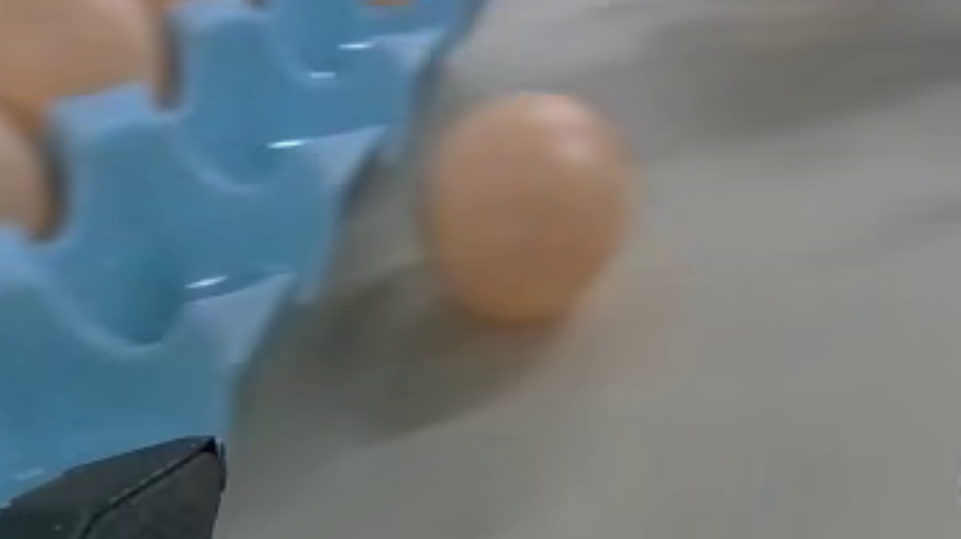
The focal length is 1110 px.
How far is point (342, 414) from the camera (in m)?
0.195
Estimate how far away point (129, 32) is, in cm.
22.6
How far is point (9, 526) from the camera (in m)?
0.074
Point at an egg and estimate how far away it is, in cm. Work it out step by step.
Location: (529, 177)
Edge pixels: (511, 323), (543, 97)
Size in the image = √((543 − 511)² + (323 − 97)²) = 228 px
True size ≈ 4.4 cm
Distance = focal length × true size ÷ size in the image = 1110 × 4.4 ÷ 228 = 21.4 cm
